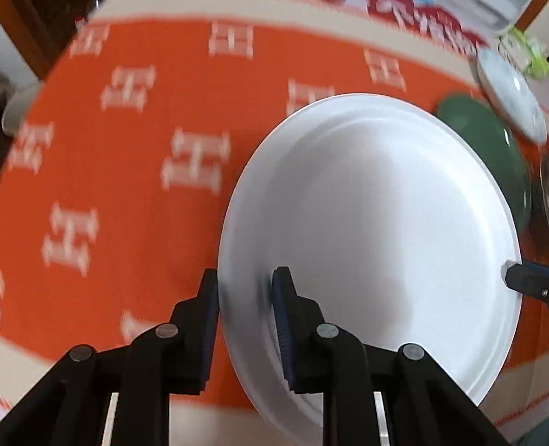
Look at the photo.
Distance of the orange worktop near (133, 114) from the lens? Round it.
Roughly 21cm.
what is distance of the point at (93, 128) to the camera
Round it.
Roughly 20cm.
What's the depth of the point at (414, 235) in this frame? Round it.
The camera is 17cm from the point at (414, 235).
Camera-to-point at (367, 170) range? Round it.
It's roughly 16cm from the lens.
